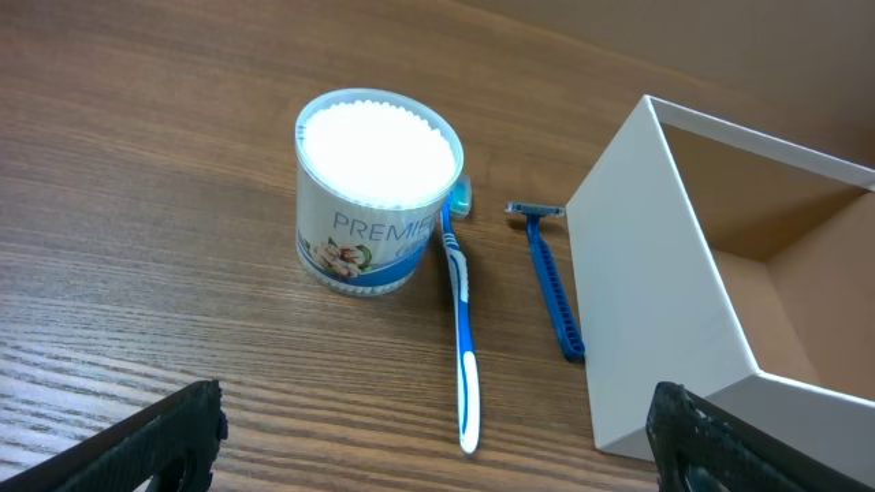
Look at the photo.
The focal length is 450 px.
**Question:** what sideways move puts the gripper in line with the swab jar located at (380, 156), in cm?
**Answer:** 3 centimeters to the left

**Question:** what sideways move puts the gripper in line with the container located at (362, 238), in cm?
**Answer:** 4 centimeters to the left

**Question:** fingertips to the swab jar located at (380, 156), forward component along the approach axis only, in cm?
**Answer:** 13 centimeters

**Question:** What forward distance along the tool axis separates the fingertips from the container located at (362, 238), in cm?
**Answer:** 12 centimeters

